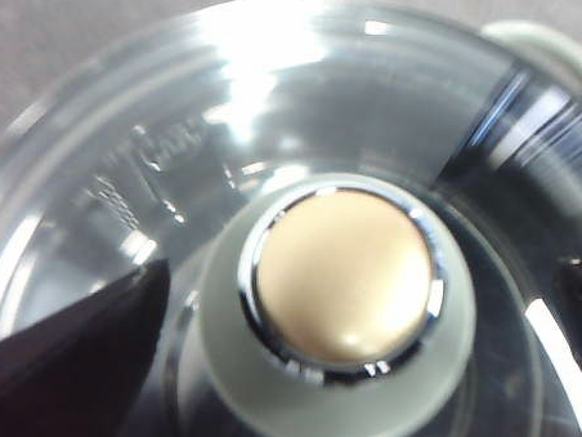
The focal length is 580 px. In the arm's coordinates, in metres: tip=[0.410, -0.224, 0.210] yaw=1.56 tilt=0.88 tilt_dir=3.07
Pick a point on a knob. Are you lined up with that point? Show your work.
Knob: at (343, 298)
Spot straight below the gripper: (364, 275)
Offset right in the picture ≈ -0.005 m
Offset up in the picture ≈ -0.006 m
Picture right, in the arm's axes = (cos(yaw), sin(yaw)) = (cos(1.56), sin(1.56)) = (0.011, 1.000)
Picture up, in the arm's axes = (-sin(yaw), cos(yaw)) = (-1.000, 0.011)
Move = offset right × picture right + offset up × picture up = -0.005 × (0.011, 1.000) + (-0.006) × (-1.000, 0.011) = (0.006, -0.005) m
Goal = tip + move = (0.410, -0.224) + (0.006, -0.005) = (0.416, -0.229) m
Length of the move = √(0.006² + (-0.005)²) = 0.008 m
Lined up (within 0.02 m)? 0.008 < 0.02, so yes
